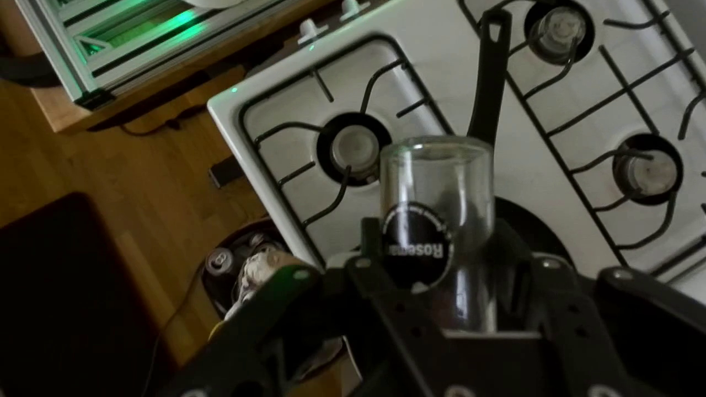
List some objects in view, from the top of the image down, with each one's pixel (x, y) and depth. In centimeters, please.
white gas stove: [601, 134]; 53.2 cm
black mat: [74, 322]; 135.5 cm

